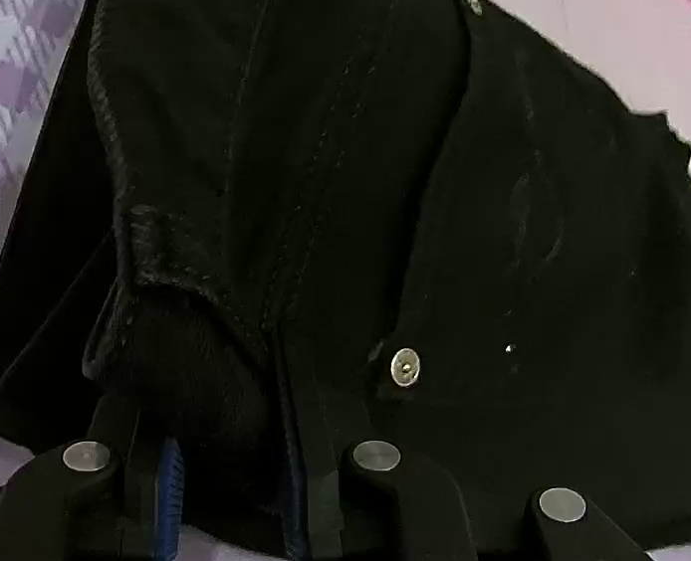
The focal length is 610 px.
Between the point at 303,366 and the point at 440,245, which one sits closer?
the point at 303,366

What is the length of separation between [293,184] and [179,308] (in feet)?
0.201

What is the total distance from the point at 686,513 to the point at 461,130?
0.780 ft

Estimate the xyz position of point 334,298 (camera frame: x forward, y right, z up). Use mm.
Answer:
(152, -3, -5)

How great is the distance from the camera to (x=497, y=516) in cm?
7.7

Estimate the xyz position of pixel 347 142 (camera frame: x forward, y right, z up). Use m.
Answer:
(0.150, 0.001, 0.034)

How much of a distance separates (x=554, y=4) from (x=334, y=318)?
0.240 meters

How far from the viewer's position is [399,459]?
0.264 feet

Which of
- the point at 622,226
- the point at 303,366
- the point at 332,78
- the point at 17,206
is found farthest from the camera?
the point at 622,226

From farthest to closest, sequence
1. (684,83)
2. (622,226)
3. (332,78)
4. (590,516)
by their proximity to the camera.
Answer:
(684,83)
(622,226)
(332,78)
(590,516)

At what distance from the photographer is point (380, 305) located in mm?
160

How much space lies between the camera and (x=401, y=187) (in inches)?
6.33

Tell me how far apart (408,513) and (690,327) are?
255 mm

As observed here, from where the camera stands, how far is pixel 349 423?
90mm

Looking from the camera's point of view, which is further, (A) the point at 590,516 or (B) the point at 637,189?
(B) the point at 637,189

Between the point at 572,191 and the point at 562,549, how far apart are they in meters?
0.166

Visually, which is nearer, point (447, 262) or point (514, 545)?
point (514, 545)

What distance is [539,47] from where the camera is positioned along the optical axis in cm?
22.0

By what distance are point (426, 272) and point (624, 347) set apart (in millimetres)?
117

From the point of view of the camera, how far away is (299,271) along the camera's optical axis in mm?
146

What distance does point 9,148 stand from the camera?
0.130 metres

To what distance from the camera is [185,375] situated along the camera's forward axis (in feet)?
0.293

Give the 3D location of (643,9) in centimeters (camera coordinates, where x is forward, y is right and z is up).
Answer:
(38.0, 22.8, 18.2)
